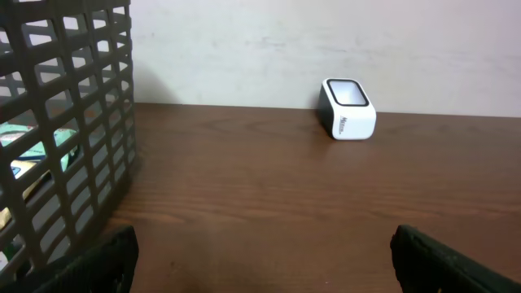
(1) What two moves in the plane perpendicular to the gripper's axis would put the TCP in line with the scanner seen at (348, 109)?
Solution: right: 160 mm; down: 82 mm
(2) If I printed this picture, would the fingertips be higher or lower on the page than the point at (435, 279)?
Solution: higher
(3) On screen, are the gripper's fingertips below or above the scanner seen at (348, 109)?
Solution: below
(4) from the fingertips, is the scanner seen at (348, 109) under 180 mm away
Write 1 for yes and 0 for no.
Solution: 0
